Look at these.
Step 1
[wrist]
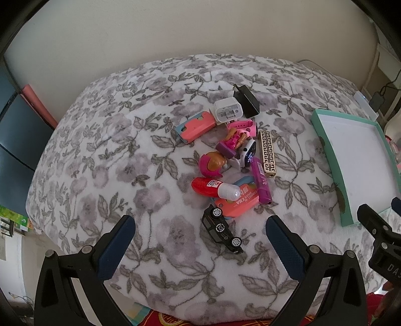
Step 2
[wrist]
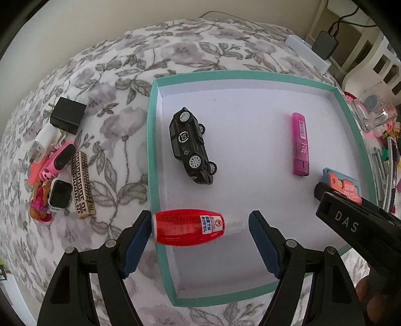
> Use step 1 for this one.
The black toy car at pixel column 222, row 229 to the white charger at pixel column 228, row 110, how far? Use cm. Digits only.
17.3
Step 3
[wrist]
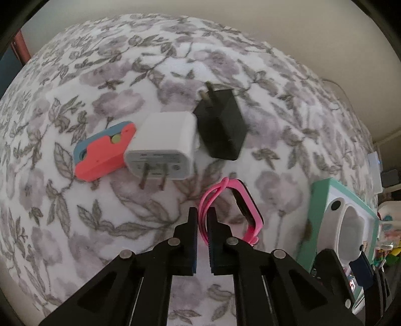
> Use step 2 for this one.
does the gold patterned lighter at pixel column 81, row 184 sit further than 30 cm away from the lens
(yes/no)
No.
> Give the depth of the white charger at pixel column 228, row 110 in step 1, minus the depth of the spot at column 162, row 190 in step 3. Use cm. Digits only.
8.8
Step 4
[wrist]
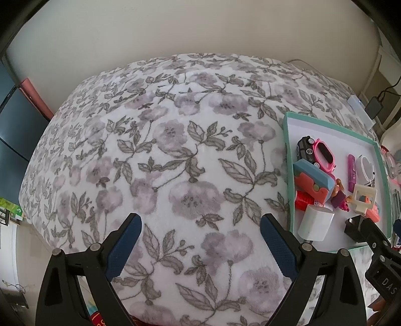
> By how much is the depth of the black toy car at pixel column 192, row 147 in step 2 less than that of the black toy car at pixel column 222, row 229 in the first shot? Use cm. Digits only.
5.1
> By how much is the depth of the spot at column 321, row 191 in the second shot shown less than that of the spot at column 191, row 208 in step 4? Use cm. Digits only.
8.9
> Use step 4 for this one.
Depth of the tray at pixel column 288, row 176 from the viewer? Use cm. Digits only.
20.3
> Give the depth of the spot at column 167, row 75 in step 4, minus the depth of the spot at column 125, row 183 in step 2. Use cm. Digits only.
22.2
